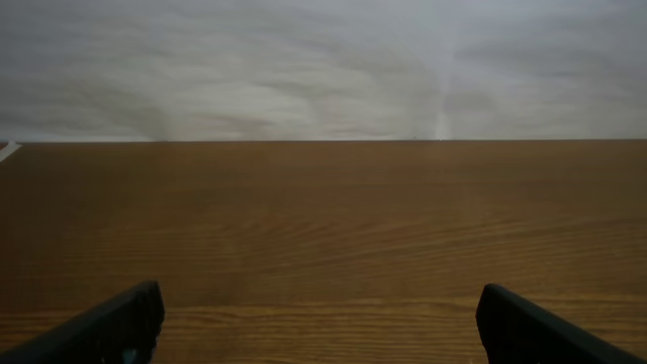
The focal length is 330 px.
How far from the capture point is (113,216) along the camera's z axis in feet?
1.391

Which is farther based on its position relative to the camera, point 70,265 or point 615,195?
point 615,195

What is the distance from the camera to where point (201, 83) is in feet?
1.906

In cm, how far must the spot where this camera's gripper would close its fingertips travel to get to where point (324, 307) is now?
22.5

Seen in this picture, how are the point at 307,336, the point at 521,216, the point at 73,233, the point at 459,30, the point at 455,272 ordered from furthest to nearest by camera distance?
the point at 459,30
the point at 521,216
the point at 73,233
the point at 455,272
the point at 307,336

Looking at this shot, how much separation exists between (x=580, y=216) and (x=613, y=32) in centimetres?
36.8

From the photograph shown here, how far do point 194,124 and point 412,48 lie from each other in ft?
1.378

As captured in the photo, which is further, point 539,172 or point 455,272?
point 539,172

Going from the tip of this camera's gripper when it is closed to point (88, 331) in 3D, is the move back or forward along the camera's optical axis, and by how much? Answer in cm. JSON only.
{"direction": "back", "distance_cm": 2.7}

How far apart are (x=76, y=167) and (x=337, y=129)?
1.500 ft

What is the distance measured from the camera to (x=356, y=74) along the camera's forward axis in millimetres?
585

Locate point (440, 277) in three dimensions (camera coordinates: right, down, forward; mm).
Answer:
(129, 98, 339)

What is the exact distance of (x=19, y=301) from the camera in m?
0.307

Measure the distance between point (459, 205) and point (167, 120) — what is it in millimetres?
524

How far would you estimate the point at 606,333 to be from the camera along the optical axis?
285 mm

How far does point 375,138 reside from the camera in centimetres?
65.1

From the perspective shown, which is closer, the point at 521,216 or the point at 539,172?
the point at 521,216

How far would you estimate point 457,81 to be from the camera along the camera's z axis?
598mm

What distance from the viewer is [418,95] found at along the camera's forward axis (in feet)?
1.998

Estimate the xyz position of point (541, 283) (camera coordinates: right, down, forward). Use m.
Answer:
(0.231, 0.103, 0.333)

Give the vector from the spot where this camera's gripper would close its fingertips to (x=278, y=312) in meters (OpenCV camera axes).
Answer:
(-0.035, 0.084, 0.204)

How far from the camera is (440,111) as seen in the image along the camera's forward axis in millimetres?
627

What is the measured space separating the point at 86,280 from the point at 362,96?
1.624ft

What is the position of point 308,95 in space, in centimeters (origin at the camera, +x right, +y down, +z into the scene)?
(-1.3, -16.0, 60.1)

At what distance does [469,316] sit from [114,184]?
1.644ft

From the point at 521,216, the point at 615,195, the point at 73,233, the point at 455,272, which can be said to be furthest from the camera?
the point at 615,195

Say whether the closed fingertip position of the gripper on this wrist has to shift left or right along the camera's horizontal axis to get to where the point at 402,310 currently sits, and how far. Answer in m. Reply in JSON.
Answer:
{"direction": "right", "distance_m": 0.080}
